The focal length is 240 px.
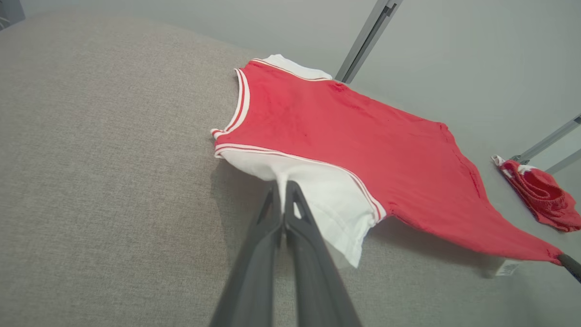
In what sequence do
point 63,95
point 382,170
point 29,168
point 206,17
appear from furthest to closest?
point 206,17
point 382,170
point 63,95
point 29,168

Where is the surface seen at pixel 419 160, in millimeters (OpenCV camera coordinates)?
(217, -5, 392)

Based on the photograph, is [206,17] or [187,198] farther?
[206,17]

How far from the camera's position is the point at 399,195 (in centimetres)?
30.6

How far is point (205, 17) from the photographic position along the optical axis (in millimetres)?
677

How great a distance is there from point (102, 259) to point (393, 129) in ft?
1.435

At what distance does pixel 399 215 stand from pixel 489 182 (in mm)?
325

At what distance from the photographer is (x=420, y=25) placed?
2.350 ft

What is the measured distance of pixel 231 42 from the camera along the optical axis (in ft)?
2.388

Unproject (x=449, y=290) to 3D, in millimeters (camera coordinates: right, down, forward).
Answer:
(183, 146, 261)

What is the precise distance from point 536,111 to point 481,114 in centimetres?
24.2

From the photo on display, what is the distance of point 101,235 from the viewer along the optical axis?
0.171m

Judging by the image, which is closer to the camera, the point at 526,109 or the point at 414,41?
the point at 414,41

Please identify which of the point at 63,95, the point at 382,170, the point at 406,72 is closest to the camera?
the point at 63,95

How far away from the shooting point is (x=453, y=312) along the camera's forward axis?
245 mm

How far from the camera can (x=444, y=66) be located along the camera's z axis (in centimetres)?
80.9

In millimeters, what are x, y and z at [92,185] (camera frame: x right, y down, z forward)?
(-166, 18, 189)

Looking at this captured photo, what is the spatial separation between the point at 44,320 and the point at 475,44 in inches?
43.03

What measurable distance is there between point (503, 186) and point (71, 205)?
2.211 feet

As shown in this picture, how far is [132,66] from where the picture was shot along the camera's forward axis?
29.9 cm

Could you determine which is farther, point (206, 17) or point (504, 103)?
point (504, 103)

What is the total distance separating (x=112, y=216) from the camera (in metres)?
0.182

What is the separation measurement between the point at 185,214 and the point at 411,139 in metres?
0.399
